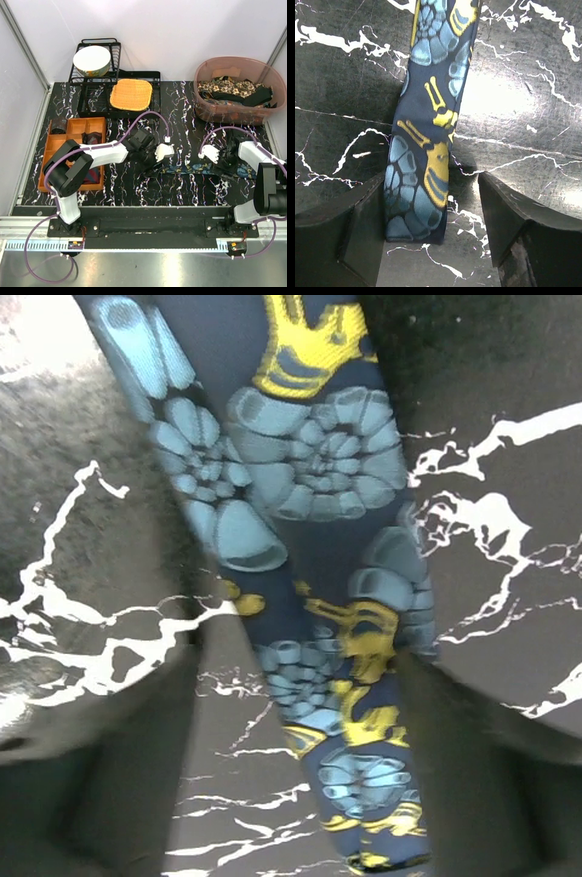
> is point column 532, row 411 nearer to camera compared to point column 98, row 756
Reply YES or NO.
NO
> Please report the distance between the lens and point column 102, row 330. Measure in centimeters. Reply in plain English.
The z-distance from the camera to point column 102, row 330 is 9.1 cm.
> What's the range from the camera to point column 136, row 577? Measure in centimeters. Reply in plain English.
Along the camera's viewing axis, point column 136, row 577 is 13.2 cm out.
> Find the depth of point column 163, row 850. Measure in centimeters. Reply in plain English.
The depth of point column 163, row 850 is 11.1 cm.
